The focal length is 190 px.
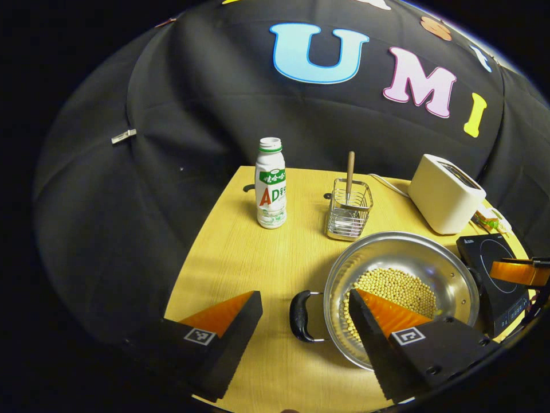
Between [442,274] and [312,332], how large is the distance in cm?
26.0

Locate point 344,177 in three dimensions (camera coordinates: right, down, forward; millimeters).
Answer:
(230, -113, 580)

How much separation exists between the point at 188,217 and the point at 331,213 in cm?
64.0

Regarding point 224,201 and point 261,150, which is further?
point 224,201

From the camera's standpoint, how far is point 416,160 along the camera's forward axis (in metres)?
0.566

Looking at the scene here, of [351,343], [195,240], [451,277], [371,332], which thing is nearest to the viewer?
[371,332]

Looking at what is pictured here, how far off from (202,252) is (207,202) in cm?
47.9

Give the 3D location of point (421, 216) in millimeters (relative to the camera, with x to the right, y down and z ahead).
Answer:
(413, 31, 400)

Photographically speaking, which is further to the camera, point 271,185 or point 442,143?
point 442,143

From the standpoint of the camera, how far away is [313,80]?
45.0 cm

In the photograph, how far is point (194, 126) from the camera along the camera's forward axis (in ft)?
1.823

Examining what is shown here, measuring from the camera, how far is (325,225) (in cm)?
39.0

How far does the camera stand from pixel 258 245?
0.345m

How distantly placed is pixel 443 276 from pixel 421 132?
626 millimetres

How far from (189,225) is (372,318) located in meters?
0.808

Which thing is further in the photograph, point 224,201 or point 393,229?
point 224,201

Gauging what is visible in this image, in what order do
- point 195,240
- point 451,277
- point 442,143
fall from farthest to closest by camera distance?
point 442,143 → point 195,240 → point 451,277

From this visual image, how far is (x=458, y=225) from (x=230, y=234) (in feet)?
1.821

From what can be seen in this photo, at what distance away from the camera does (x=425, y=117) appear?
17.66 inches

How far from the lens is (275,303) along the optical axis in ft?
0.803

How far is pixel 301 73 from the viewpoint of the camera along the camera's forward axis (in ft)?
1.416

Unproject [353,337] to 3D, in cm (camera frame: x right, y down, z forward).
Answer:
(9.4, 20.0, 16.8)

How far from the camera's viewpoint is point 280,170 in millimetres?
313
